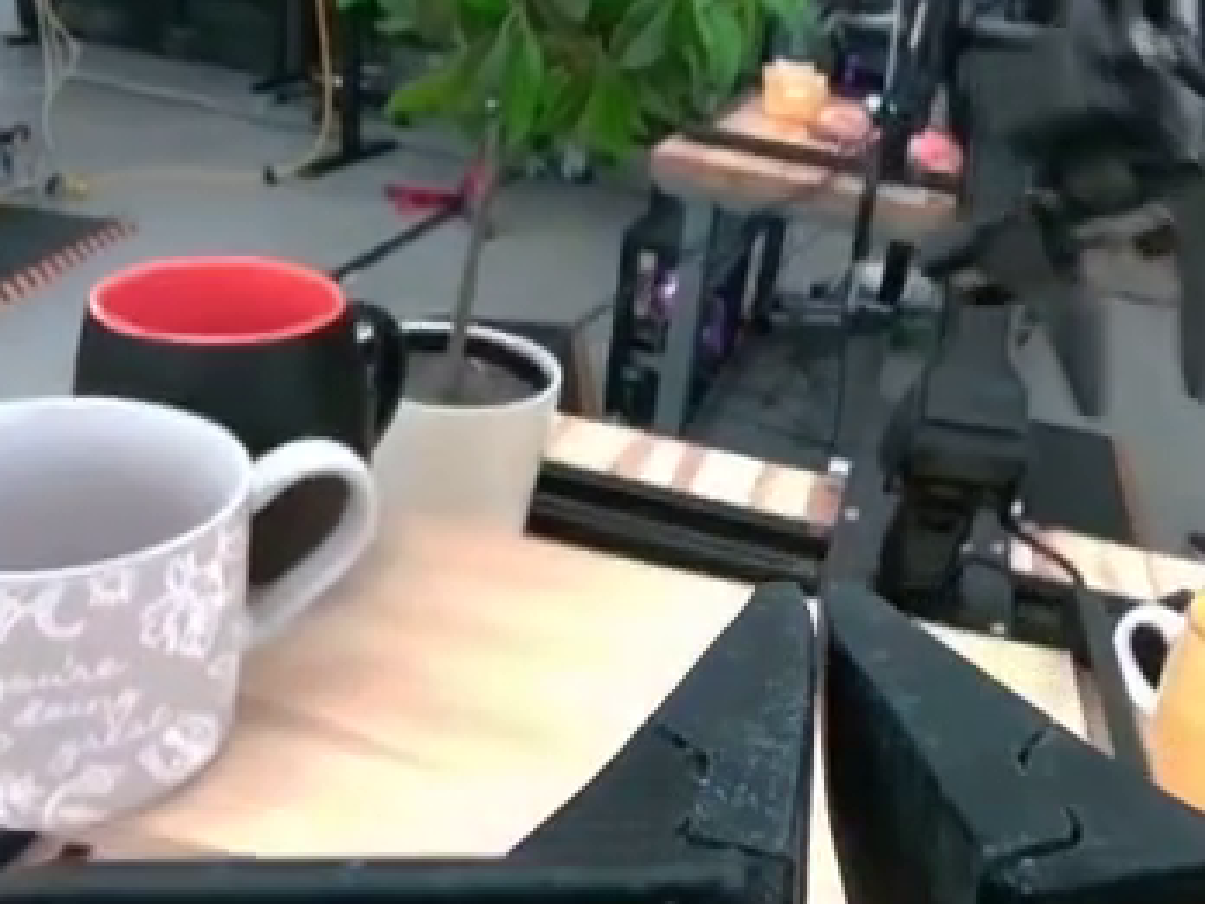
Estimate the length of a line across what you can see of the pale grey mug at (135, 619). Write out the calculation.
Real size ≈ 12.4 cm
Edge pixels: (61, 395), (188, 776)
Size in the image = sqrt((188 - 61)^2 + (776 - 395)^2) = 402 px
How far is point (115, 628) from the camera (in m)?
0.29
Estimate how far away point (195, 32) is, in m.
5.27
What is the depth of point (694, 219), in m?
2.43
